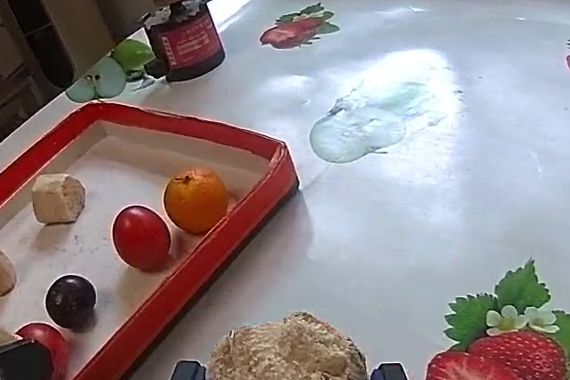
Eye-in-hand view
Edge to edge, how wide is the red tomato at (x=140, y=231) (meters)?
Around 0.03 m
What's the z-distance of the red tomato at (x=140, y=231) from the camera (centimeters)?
Around 27 cm
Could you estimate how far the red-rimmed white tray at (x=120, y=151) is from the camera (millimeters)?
Around 384 mm
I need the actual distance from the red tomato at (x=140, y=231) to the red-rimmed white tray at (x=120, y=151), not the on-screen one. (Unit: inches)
Around 5 in
